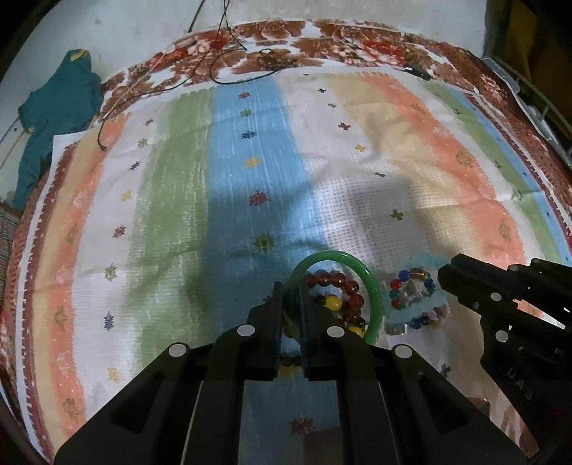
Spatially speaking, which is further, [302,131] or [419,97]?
[419,97]

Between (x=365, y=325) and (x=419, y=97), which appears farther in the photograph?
(x=419, y=97)

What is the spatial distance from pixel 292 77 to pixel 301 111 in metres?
0.148

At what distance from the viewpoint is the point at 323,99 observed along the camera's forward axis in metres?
0.320

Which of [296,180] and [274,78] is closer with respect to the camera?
[296,180]

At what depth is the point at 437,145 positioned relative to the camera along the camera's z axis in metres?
0.268

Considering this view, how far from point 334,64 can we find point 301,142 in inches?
13.50

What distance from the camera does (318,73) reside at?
37.7 centimetres

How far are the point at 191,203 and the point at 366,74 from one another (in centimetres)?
46.8

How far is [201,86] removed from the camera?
36.8 centimetres

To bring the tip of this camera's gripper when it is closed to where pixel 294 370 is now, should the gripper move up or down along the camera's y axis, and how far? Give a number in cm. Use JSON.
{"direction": "down", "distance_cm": 7.4}

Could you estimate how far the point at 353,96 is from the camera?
327 mm

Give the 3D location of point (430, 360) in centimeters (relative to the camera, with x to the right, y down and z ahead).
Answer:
(12.9, 11.4, 14.7)

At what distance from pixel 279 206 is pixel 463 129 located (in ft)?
1.382

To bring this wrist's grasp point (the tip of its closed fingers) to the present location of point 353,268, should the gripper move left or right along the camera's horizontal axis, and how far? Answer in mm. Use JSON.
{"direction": "right", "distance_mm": 41}

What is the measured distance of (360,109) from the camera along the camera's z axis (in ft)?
1.006

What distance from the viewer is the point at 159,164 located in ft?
0.858

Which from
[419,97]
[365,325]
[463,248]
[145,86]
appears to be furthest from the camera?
[145,86]

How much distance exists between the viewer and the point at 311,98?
12.59 inches

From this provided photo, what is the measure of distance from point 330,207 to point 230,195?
0.356ft

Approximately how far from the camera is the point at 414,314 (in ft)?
0.541

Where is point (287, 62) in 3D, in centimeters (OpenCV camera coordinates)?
(-0.5, -42.2, 41.1)

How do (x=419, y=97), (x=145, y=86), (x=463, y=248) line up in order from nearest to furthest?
1. (x=463, y=248)
2. (x=419, y=97)
3. (x=145, y=86)

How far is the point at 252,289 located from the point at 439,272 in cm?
14.7

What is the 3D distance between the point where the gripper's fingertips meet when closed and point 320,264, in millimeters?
69

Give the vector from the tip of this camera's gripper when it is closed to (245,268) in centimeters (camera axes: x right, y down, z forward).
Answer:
(-4.0, -0.5, 6.3)

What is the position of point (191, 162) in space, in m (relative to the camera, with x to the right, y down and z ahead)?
(-0.131, -0.098, 0.259)
